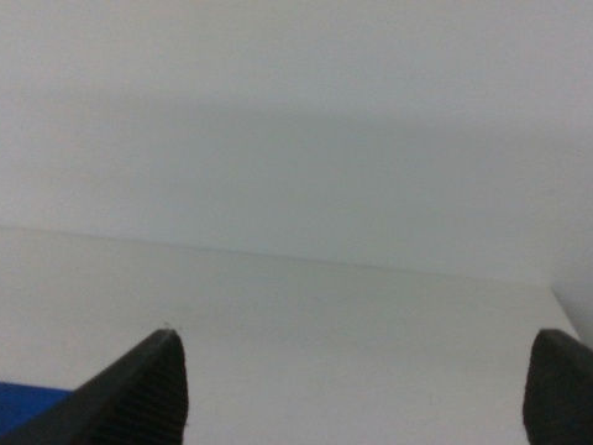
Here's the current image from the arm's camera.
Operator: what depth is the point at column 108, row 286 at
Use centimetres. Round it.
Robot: 58 cm
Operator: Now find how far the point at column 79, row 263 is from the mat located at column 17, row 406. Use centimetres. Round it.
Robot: 24 cm
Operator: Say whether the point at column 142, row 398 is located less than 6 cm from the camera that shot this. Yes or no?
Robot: no
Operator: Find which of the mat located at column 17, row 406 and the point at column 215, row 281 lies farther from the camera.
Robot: the point at column 215, row 281
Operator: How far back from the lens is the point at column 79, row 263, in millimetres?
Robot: 619 mm
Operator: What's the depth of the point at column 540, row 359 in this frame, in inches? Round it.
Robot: 4 in
